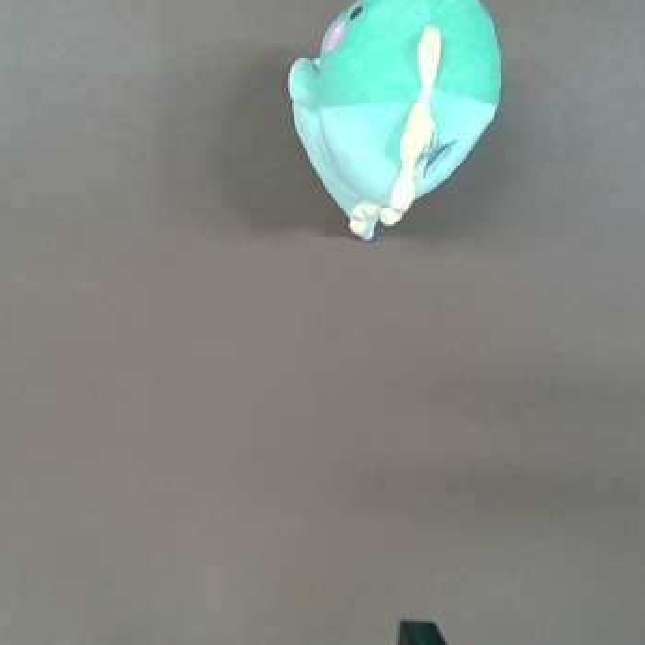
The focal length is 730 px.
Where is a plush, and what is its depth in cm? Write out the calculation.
Location: (395, 100)
Edge pixels: (333, 21), (459, 165)
Span in the image = √((459 - 333)² + (165 - 21)²) = 191 px
Real span ≈ 10.8 cm
Depth = focal length × real span / span in the image = 730 × 10.8 / 191 = 41.3 cm
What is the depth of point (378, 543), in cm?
65.0
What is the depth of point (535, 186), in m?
0.562
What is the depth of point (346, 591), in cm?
66.5
